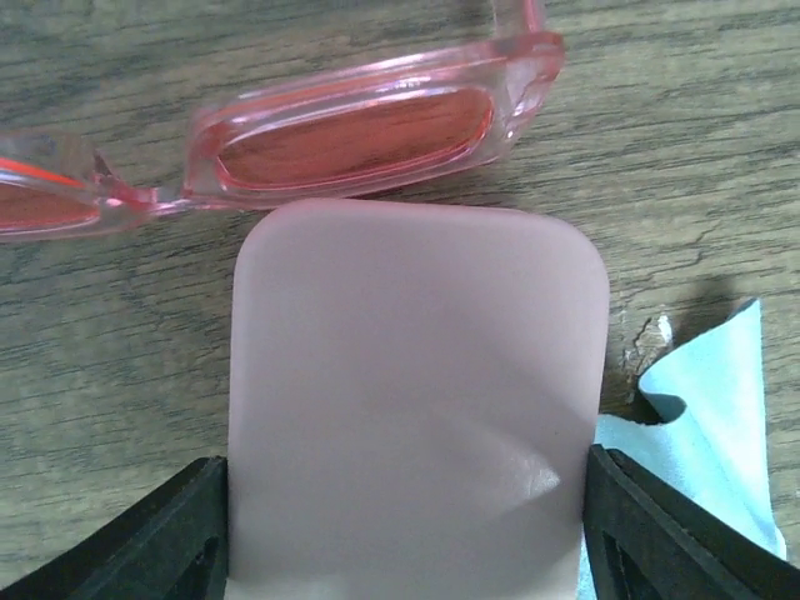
- Left or right of the claw is the light blue cloth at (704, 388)?
- right
- What is the distance that the fingertips are from the pink case at (418, 346)?
- about 0.029 m
- Homework: in the wrist camera image, how far above or below the gripper axis is the light blue cloth?
- 0.004 m up
- Does the TCP fall short of the light blue cloth after 0.01 m along its heading? Return a boolean.
- true
